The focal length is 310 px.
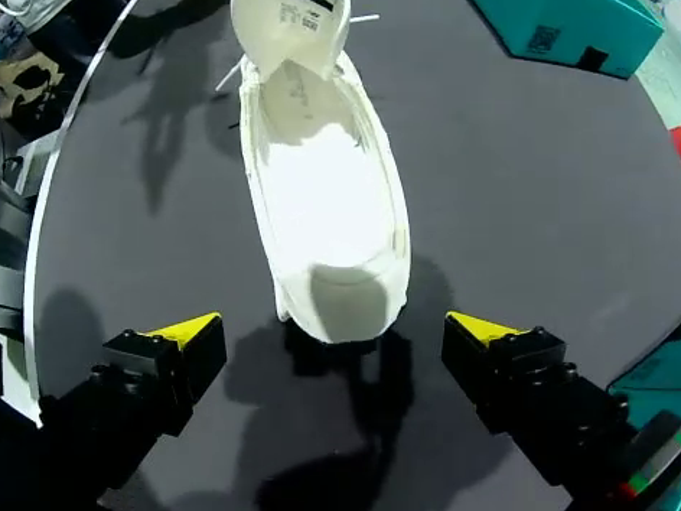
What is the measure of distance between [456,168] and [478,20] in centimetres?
26.5

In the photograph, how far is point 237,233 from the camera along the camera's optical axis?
237 millimetres

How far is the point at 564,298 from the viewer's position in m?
0.217

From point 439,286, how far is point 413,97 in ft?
0.597

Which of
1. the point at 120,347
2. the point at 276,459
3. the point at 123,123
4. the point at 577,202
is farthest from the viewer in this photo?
the point at 123,123

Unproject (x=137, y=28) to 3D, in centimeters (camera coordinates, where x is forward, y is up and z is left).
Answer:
(32.5, 37.1, 35.2)

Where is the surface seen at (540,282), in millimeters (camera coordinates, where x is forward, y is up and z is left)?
(222, -29, -170)

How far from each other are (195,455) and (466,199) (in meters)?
0.316

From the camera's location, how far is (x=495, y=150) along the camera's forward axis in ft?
0.819

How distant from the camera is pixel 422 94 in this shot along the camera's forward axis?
265mm

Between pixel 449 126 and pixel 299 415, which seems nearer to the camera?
pixel 299 415

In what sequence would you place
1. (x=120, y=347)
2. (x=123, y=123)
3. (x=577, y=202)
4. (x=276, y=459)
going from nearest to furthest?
(x=120, y=347), (x=276, y=459), (x=577, y=202), (x=123, y=123)

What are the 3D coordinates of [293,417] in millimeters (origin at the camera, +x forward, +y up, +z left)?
(206, -124, 34)

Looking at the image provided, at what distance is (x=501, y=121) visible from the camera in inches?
10.13

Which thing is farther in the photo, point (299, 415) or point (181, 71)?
point (181, 71)

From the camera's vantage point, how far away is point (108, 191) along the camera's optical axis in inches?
9.88

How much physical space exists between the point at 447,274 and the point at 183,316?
21.1cm

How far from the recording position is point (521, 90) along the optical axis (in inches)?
10.55

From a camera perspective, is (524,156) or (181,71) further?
(181,71)

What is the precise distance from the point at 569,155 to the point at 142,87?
1.685 feet

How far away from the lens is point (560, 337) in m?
0.210

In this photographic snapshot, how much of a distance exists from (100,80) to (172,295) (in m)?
0.374

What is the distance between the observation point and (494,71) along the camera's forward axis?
27.4cm
